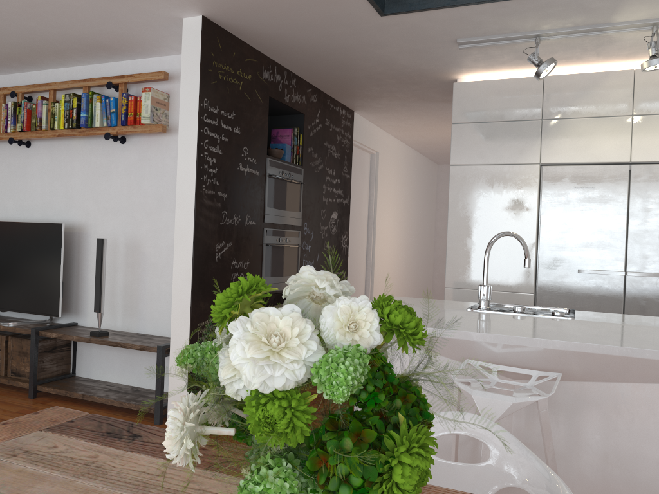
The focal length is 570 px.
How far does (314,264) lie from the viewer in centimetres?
489

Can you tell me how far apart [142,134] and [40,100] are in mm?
996

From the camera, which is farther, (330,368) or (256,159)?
(256,159)

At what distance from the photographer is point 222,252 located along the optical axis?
11.9 ft

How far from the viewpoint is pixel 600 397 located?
86.2 inches

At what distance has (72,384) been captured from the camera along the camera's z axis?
13.7 ft

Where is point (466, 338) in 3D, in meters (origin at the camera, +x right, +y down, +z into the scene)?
(0.55, 0.37, 2.31)

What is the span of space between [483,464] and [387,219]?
5.17m

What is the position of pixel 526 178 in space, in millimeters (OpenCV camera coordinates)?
(1395, -486, 4048)

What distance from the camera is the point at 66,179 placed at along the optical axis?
14.8 feet

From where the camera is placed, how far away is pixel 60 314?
4.25 m

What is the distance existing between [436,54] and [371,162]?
2.56 metres

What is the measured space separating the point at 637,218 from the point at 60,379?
4266 mm

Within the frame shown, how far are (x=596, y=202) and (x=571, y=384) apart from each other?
2032 mm

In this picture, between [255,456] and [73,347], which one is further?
[73,347]

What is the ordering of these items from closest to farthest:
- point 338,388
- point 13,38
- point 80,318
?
point 338,388, point 13,38, point 80,318

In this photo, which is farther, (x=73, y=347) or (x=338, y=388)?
(x=73, y=347)

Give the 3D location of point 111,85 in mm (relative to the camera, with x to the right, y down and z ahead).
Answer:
(-1574, -1166, 4112)

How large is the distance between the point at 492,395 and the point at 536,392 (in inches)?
6.6

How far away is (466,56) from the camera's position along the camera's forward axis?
12.6 feet

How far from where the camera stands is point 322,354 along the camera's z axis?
62 centimetres

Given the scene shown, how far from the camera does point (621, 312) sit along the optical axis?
3809mm

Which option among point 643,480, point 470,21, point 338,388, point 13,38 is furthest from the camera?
point 13,38
